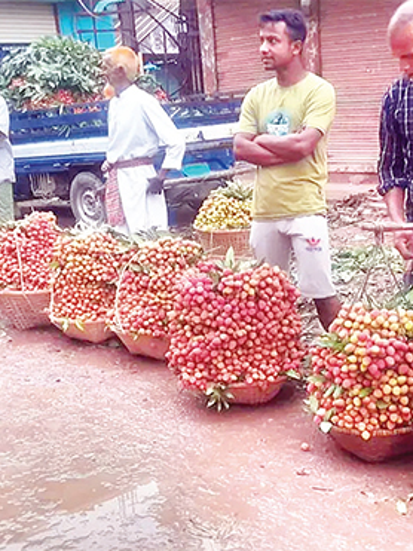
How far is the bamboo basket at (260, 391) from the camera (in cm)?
365.2
